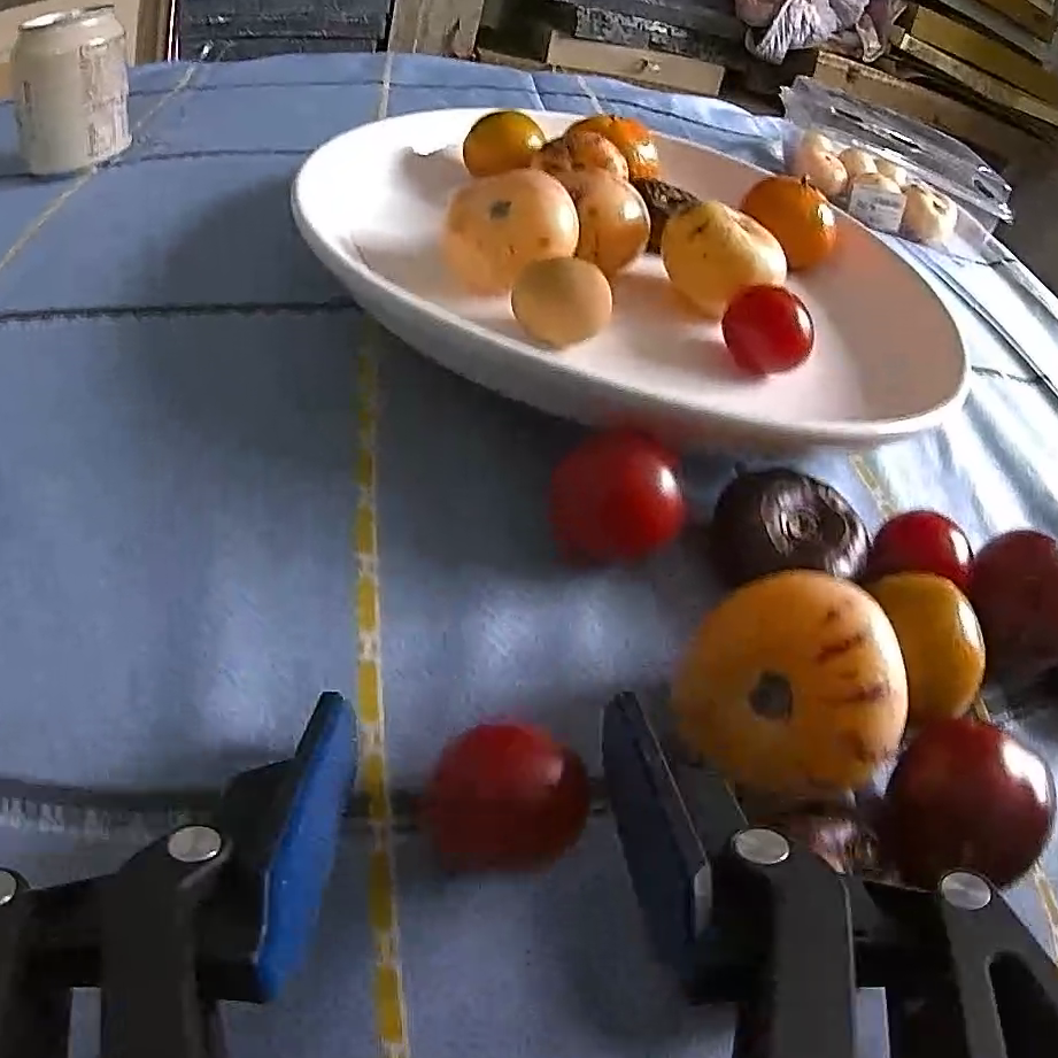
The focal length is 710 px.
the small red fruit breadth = 1.1 inches
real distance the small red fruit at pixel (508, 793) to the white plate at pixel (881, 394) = 7.7 inches
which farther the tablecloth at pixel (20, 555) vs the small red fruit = The tablecloth
